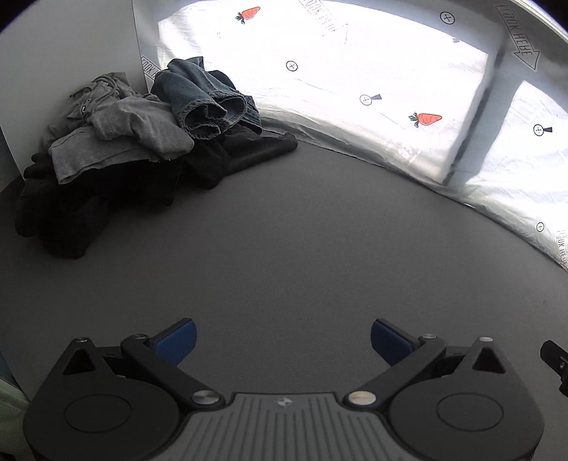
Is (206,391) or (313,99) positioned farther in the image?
(313,99)

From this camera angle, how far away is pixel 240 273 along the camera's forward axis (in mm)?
363

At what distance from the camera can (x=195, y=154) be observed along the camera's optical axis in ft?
1.402

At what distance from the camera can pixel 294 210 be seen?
17.65 inches

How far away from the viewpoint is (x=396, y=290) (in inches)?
14.36

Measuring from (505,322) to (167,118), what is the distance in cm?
68.3

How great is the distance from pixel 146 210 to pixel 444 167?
636 mm

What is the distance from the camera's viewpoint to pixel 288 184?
49.1 centimetres

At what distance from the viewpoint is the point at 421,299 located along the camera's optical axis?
358 mm

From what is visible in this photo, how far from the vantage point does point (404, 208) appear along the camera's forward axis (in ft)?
1.582

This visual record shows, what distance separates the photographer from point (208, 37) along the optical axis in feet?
1.606

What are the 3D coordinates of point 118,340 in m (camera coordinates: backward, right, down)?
(-0.284, -0.214, 0.106)

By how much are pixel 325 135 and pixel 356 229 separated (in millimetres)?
298

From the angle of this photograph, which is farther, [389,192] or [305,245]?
[389,192]

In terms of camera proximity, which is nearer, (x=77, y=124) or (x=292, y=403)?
(x=292, y=403)

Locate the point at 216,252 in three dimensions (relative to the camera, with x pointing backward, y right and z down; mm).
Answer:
(-381, -97, -9)

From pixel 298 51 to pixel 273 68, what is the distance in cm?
8.1

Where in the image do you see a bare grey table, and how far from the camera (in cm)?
(302, 248), 39.8 cm
